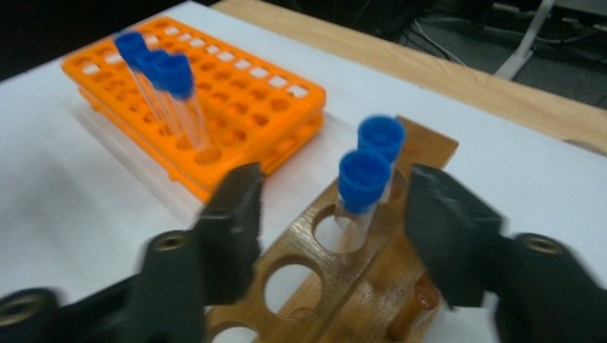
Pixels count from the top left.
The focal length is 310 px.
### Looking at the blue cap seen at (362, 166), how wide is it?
1.4 centimeters

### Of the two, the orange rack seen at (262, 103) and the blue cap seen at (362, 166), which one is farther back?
The orange rack

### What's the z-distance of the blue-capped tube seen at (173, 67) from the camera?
15.0 centimeters

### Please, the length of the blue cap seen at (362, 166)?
2.2 centimeters

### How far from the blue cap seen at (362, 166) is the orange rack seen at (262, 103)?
15.7 centimeters

